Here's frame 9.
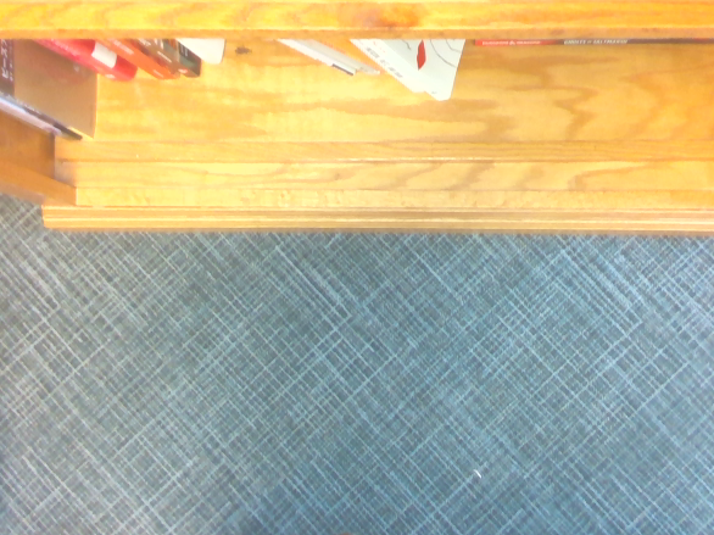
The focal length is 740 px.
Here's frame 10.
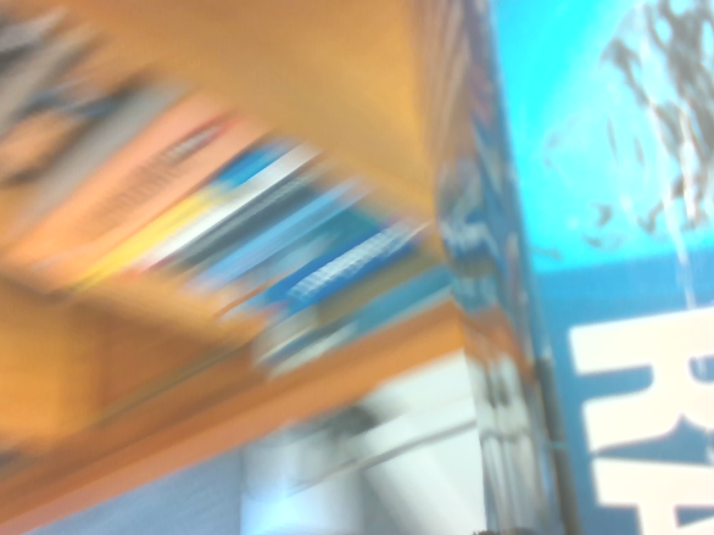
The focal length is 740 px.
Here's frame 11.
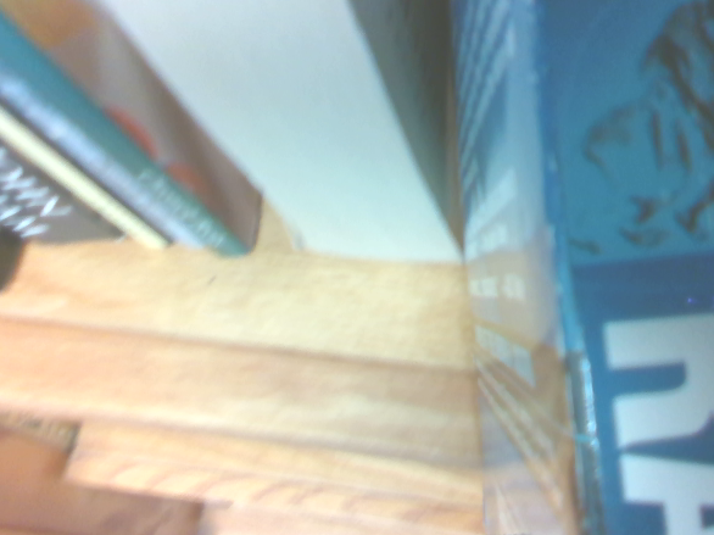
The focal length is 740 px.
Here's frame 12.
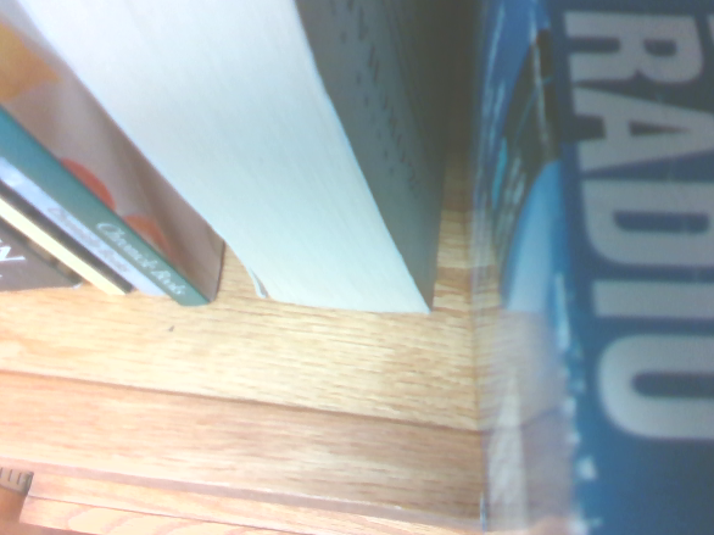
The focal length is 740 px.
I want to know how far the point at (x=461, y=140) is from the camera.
Its depth is about 195 mm.
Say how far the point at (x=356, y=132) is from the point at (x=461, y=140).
I get 85 mm.
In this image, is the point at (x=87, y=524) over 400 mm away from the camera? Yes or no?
Yes
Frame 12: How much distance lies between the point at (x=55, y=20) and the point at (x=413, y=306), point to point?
About 99 mm.
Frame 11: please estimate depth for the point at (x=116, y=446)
Maybe 501 mm.
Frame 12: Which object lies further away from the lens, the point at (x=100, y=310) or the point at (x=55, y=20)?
The point at (x=100, y=310) is deeper.
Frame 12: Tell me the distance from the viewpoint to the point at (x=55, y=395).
It's roughly 171 mm from the lens.
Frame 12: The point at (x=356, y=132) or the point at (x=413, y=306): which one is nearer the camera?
The point at (x=356, y=132) sits closer.
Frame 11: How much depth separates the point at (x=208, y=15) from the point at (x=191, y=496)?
The gap is 382 mm.
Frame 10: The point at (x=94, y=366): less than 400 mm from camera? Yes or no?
No
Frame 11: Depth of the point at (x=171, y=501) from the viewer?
Maybe 734 mm.
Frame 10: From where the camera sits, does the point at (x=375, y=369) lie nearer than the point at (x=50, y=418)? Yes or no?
Yes
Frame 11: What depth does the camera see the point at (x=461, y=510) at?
About 468 mm.
